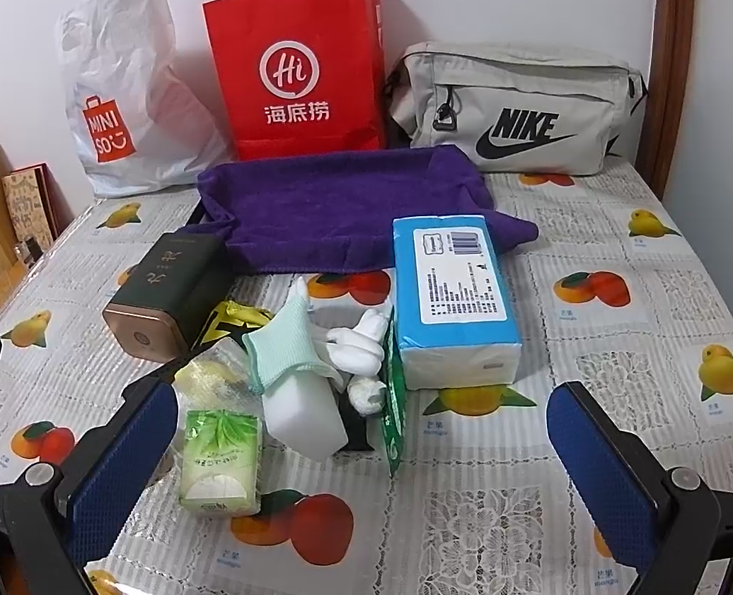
[request] Compare the depth of the surface at (422, 319) and the surface at (316, 201). Which is farther?
[reply] The surface at (316, 201), by depth.
[request] If you measured straight from the surface at (316, 201) to the surface at (605, 330) with a ruler, what would you get?
[reply] Around 38cm, point to point.
[request] Is the surface at (604, 314) nearer to the camera than the surface at (30, 59), or the other way round?
[reply] The surface at (604, 314) sits closer.
[request] What's the depth to the surface at (110, 242)?
[reply] Close to 53cm.
[request] How much distance lies between the surface at (30, 59) and the surface at (227, 344), point to point?
[reply] Approximately 84cm.
